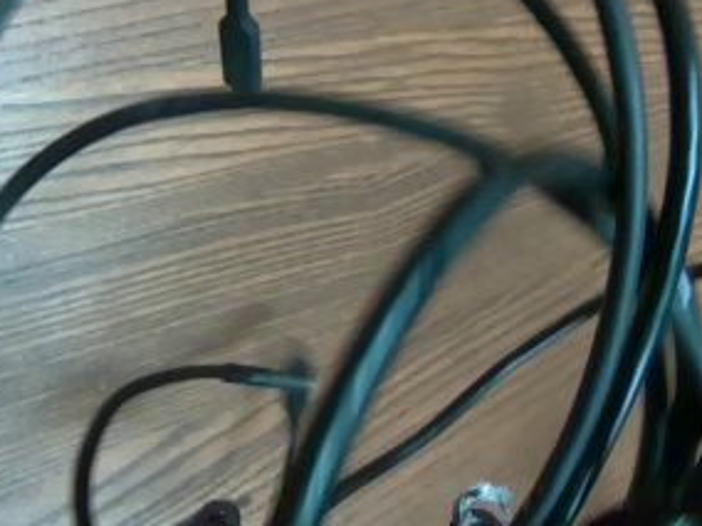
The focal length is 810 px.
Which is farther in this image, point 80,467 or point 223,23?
point 223,23

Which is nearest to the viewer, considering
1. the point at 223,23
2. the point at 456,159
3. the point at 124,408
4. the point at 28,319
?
the point at 28,319

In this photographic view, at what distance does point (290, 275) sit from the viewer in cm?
41.3

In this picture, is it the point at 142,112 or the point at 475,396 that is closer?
the point at 142,112

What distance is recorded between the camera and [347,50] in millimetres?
434

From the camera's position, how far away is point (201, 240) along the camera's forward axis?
15.21 inches

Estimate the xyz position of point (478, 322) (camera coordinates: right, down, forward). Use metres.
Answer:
(0.077, 0.036, 0.484)

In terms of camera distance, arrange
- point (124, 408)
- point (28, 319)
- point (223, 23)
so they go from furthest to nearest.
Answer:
point (223, 23) > point (124, 408) > point (28, 319)

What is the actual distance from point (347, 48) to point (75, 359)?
0.702 feet

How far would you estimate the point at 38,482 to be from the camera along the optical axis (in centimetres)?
34.4

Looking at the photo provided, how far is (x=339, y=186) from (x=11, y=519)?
0.729ft

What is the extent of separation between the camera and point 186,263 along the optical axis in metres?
0.38

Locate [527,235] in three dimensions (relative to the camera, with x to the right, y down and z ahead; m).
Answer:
(0.112, -0.017, 0.509)

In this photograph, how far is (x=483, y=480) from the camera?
0.48m

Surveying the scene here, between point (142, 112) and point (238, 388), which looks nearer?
point (142, 112)

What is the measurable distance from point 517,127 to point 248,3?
0.19 meters

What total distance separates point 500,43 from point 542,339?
0.620ft

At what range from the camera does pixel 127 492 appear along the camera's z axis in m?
0.36

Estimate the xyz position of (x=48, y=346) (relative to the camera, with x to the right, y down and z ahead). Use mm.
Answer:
(-130, 36, 347)

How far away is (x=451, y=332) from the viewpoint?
18.58 inches

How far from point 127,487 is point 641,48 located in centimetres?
45.2

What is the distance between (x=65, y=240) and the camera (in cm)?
35.1

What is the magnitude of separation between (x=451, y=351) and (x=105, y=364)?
20.2 cm
